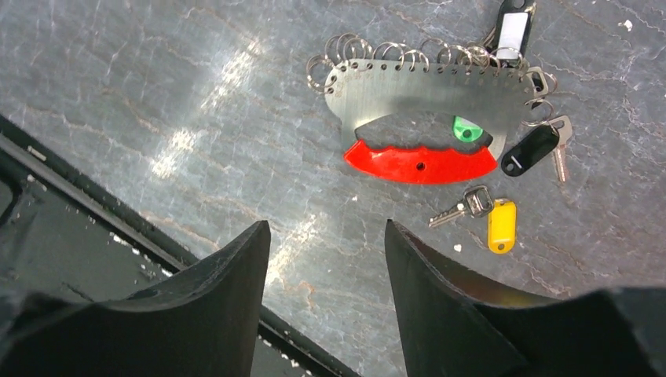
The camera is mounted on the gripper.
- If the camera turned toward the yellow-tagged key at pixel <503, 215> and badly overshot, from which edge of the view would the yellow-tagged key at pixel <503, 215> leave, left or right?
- left
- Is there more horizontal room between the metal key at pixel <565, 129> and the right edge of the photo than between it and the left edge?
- no
